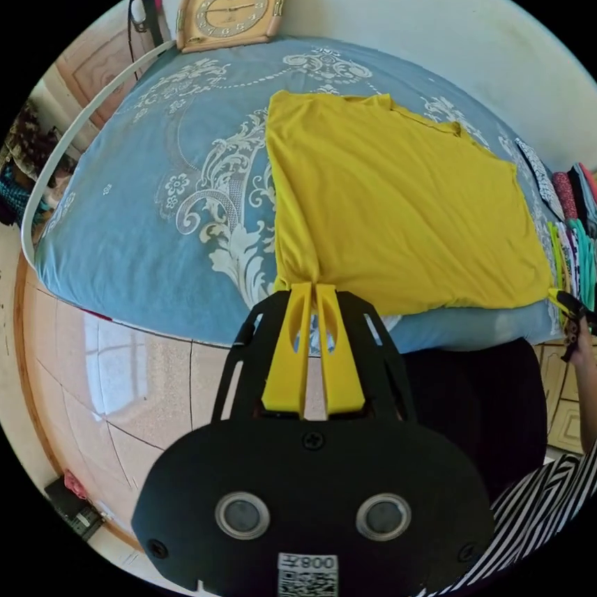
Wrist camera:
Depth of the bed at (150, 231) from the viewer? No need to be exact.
Roughly 8 inches
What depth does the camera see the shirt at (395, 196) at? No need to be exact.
Roughly 9 inches
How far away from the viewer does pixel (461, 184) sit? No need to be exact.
Roughly 10 inches
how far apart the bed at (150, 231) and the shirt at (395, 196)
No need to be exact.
Roughly 13 inches
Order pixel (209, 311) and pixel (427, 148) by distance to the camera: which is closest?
Pixel (209, 311)
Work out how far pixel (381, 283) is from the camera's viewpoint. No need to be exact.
Roughly 8 inches
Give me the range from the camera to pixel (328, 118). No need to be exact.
Roughly 9 inches
